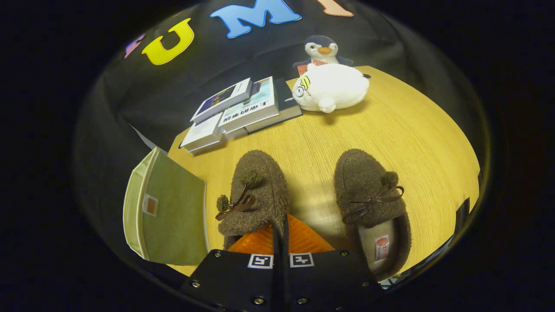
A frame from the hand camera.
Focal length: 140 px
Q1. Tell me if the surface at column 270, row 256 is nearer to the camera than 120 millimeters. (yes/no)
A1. Yes

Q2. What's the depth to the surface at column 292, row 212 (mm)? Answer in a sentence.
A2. From the lens, the surface at column 292, row 212 is about 218 millimeters away.

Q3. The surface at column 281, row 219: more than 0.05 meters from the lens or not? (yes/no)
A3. Yes

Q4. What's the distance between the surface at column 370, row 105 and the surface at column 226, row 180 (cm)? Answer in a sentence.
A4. distance from the surface at column 370, row 105 to the surface at column 226, row 180 is roughly 42.2 centimeters

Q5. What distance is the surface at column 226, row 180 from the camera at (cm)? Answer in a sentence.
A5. The z-distance from the camera to the surface at column 226, row 180 is 31.1 centimeters.

